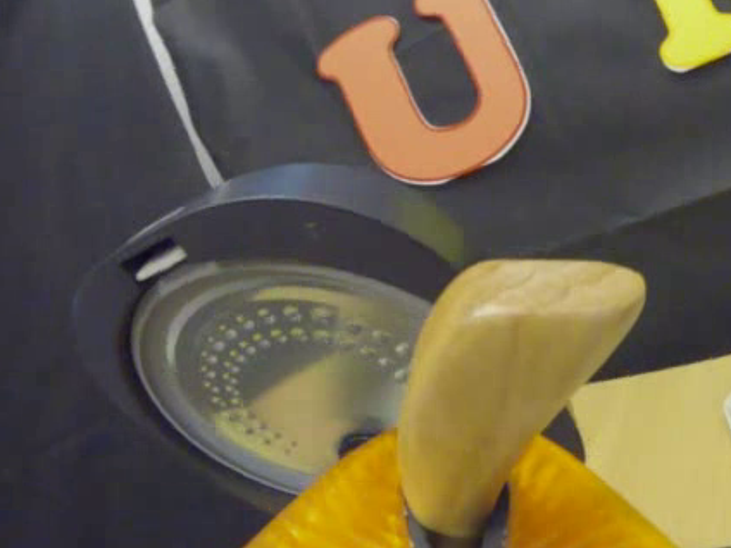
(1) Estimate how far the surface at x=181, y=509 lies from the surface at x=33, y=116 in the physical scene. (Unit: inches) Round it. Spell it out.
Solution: thirty-six inches
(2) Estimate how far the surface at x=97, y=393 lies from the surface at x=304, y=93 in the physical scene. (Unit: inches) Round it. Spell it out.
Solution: thirty inches
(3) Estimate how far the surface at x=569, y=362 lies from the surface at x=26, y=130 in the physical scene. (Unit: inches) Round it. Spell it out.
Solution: forty-four inches
